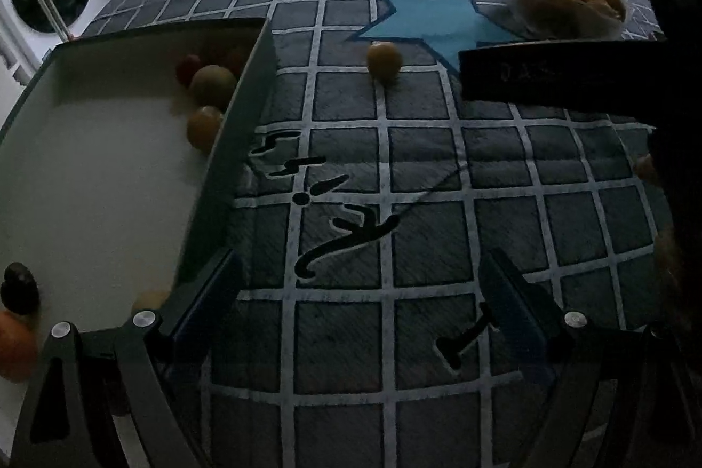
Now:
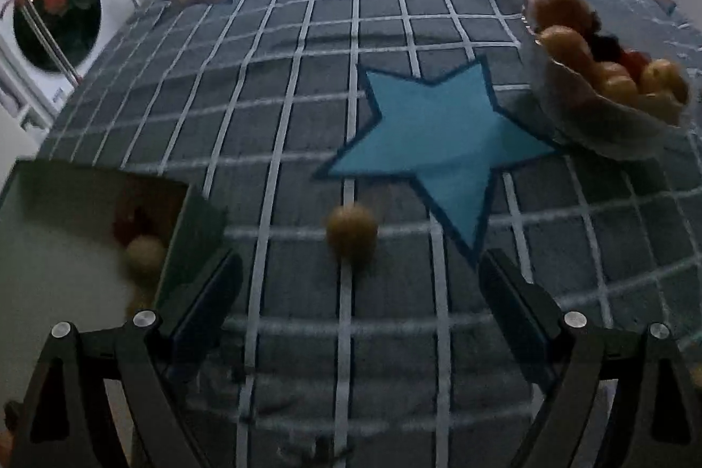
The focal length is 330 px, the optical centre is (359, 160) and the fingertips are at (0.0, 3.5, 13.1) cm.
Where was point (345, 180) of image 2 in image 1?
[373, 41]
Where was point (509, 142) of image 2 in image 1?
[489, 31]
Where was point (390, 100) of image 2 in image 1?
[401, 2]
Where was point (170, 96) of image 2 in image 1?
[212, 1]
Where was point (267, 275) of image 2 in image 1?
[317, 94]
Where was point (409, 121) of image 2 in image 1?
[416, 14]
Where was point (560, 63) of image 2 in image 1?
out of view
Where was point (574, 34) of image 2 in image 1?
out of view
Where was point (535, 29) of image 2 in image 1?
out of view
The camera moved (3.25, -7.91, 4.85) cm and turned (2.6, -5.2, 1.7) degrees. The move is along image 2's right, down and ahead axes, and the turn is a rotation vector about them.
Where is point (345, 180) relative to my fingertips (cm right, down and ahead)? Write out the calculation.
Match in image 1: (373, 41)
Lens distortion: small
With the camera's turn undone = (373, 41) rotated by (-2.6, 5.2, -1.7) degrees = (399, 56)
Parallax in y = 56 - 180 = -124 px
Pixels from centre = 56 - 160 = -104 px
Depth = (focal length · move down - pixels from centre · move ahead) / parallax = (330 · (-7.91) - (-104) · 4.85) / (-124) = (-2610.3 - (-504.4)) / (-124) = -2105.9 / (-124) = 17.0 cm
Right of the camera = (x - centre x) · depth / focal length = (345 - 359) · 17.0 / 330 = -0.7 cm
Down from the camera = (y - centre y) · depth / focal length = (180 - 160) · 17.0 / 330 = 1.0 cm
From the fingertips = (right, down, depth) - fingertips = (-0.7, 1.0, 17.0) - (0.0, 3.5, 13.1) = (-0.7, -2.5, 3.9) cm
If I closed now, would that point be between the fingertips? no
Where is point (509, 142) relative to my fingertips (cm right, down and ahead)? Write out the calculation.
Match in image 1: (489, 31)
Lens distortion: too large to triangulate
Estimated depth ≈ 16.4 cm
Right of the camera ≈ 8.1 cm
Down from the camera ≈ -1.0 cm
From the fingertips = (right, down, depth) - fingertips = (8.1, -1.0, 16.4) - (0.0, 3.5, 13.1) = (8.1, -4.5, 3.3) cm
If I closed now, would that point be between the fingertips? no
